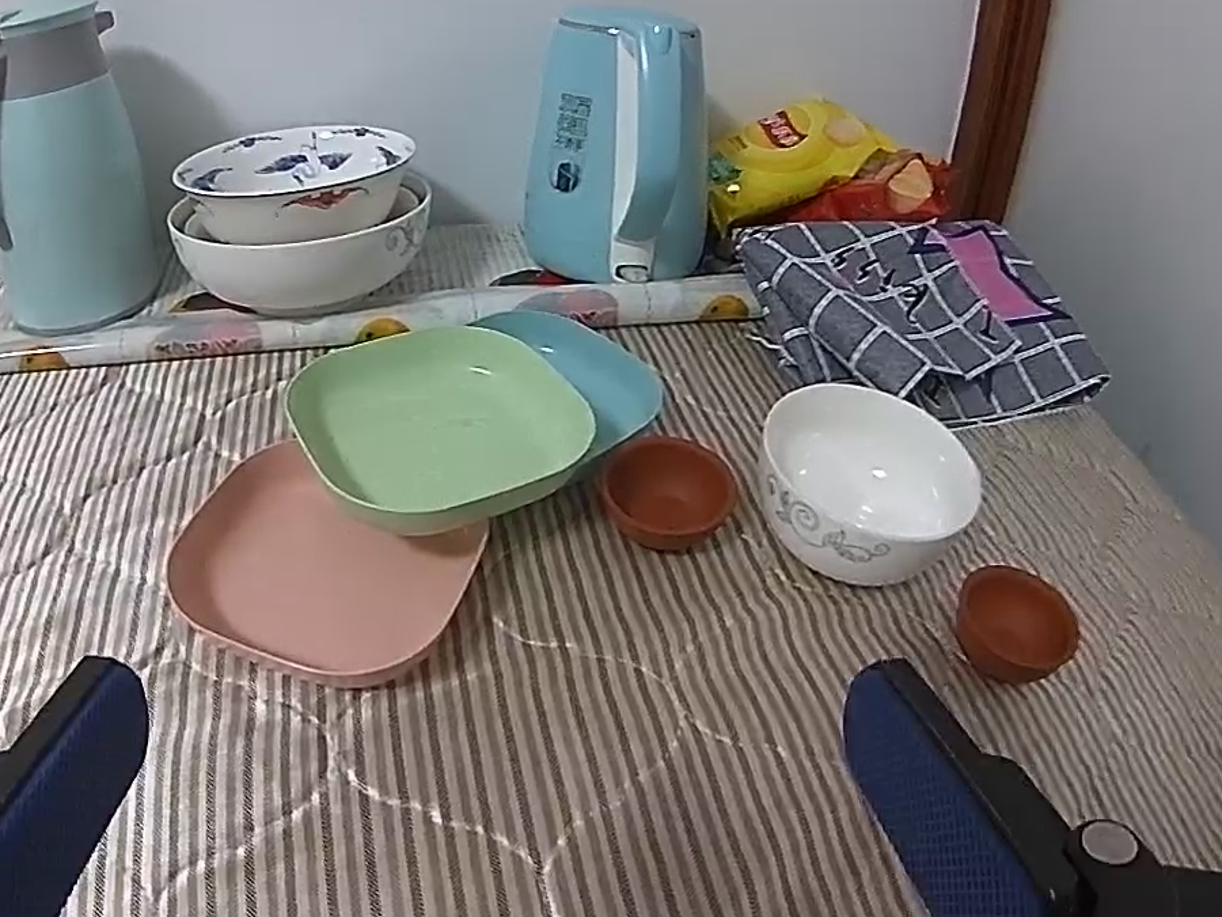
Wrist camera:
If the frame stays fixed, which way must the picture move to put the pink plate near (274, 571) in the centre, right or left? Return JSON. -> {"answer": "right"}
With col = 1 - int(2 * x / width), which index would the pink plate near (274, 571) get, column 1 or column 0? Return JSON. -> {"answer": "column 1"}
